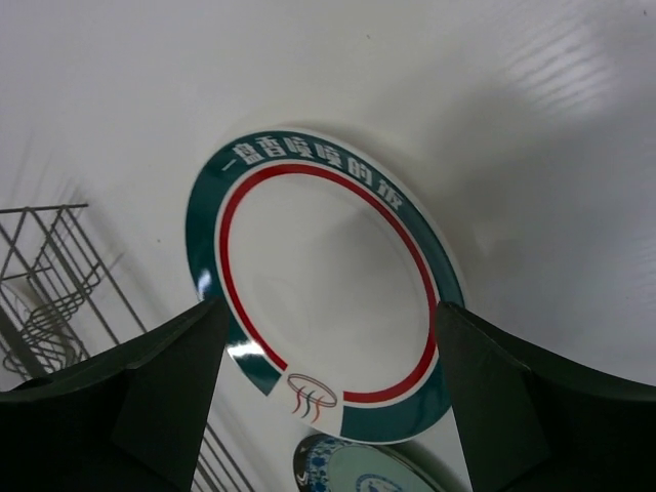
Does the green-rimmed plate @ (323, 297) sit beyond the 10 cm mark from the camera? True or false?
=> true
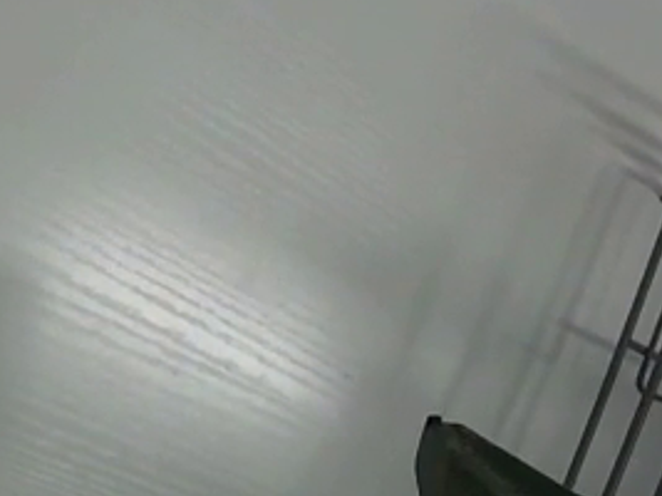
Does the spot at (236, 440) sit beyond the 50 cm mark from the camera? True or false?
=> false
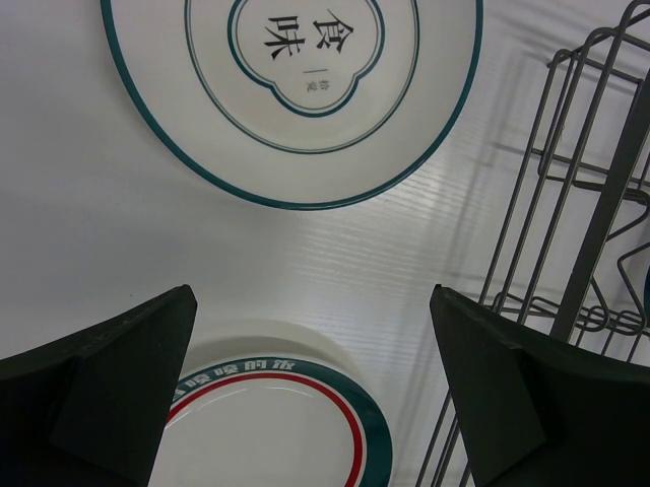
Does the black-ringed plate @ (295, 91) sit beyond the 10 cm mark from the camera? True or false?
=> true
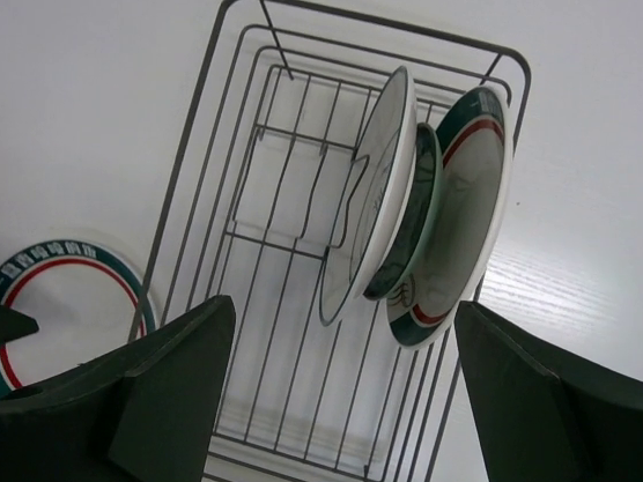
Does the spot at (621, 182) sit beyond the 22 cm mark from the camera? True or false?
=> true
